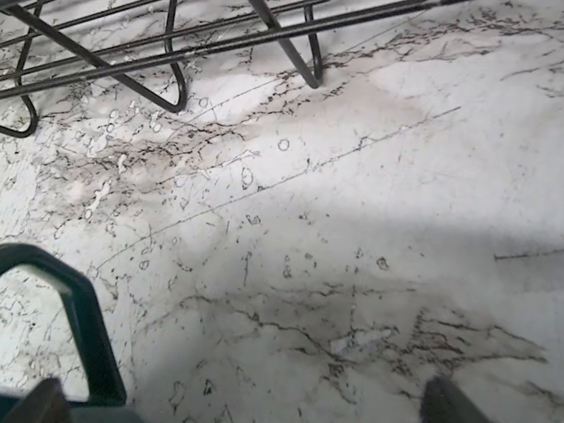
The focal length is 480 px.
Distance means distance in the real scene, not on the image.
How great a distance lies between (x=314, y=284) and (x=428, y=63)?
0.100m

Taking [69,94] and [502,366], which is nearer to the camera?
[502,366]

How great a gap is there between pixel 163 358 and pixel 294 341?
5.9cm

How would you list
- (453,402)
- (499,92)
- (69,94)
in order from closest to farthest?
(453,402) < (499,92) < (69,94)

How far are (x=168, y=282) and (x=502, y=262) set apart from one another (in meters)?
0.135

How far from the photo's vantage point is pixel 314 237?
0.202 m

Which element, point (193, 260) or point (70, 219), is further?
point (70, 219)

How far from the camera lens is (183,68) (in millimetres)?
254

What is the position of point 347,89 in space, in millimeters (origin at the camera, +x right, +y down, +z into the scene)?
(29, -53, 215)

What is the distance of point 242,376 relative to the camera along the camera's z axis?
198 mm

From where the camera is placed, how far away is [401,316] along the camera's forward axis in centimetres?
18.4

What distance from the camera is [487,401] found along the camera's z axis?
168 millimetres

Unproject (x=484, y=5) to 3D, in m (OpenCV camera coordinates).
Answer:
(0.086, -0.083, 0.203)

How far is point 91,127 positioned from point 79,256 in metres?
0.070

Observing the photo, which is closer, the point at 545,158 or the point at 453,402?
the point at 453,402

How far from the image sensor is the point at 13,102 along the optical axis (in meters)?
0.300

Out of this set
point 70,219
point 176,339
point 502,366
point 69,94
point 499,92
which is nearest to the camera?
point 502,366

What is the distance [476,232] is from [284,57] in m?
0.115

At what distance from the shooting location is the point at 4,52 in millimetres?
319

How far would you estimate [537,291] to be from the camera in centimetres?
17.1

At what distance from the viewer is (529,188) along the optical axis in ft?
0.589

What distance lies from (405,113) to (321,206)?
5.1cm

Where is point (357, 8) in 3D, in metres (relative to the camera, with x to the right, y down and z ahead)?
(0.036, -0.092, 0.224)
